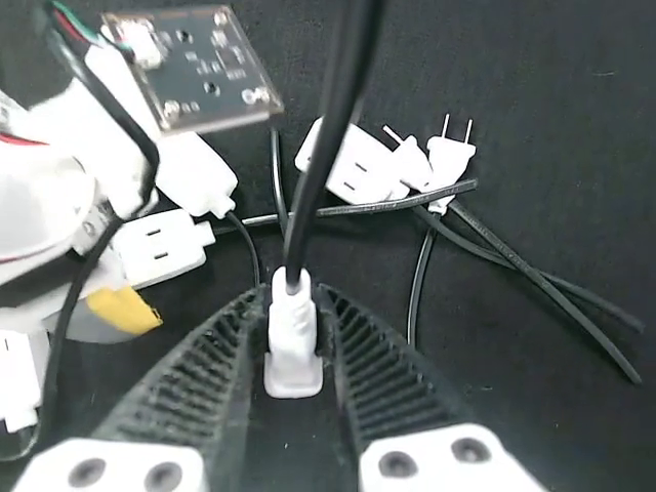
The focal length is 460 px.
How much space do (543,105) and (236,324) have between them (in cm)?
22.5

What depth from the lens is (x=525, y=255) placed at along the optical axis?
0.241m

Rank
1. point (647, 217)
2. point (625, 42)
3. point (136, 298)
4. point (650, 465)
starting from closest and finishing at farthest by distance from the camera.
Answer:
point (136, 298)
point (650, 465)
point (647, 217)
point (625, 42)

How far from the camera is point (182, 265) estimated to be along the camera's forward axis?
0.219 metres

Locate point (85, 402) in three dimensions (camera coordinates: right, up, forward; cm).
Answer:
(-11.3, -7.8, 22.3)

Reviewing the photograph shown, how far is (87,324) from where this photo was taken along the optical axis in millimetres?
197

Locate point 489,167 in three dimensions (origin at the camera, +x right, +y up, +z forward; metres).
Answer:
(0.090, 0.038, 0.251)

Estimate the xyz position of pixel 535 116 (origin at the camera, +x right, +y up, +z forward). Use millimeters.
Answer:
(117, 68, 257)

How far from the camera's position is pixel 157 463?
72 millimetres

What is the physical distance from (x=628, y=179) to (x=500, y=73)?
9.0 cm

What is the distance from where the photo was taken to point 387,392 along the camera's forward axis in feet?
0.302

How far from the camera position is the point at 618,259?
0.793 feet

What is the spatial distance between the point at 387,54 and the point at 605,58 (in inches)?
4.89

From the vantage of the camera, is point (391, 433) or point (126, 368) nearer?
point (391, 433)

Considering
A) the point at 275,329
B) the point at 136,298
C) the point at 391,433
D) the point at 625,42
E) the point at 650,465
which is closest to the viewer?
the point at 391,433

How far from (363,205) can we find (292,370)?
11.7cm

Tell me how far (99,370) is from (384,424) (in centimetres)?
18.7

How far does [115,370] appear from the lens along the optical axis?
8.90 inches

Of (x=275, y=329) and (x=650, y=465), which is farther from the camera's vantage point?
(x=650, y=465)

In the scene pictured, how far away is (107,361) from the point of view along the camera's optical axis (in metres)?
0.227

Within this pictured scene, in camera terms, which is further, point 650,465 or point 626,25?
point 626,25

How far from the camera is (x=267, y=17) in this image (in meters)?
0.267

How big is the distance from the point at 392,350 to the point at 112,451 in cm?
5.8
